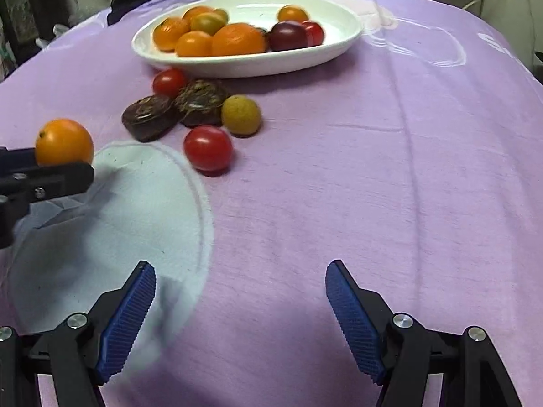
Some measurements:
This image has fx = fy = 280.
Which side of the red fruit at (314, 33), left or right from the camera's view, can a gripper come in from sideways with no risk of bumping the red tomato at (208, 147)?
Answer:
right
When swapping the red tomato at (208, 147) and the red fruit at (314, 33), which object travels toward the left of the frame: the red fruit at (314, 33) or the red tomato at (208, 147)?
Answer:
the red fruit
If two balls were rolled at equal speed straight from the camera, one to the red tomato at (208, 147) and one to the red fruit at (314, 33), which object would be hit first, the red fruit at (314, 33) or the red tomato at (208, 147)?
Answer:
the red tomato
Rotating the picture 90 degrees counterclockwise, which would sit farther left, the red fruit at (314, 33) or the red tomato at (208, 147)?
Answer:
the red fruit
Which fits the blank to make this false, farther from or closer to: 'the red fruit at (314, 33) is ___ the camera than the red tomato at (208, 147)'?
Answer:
closer to
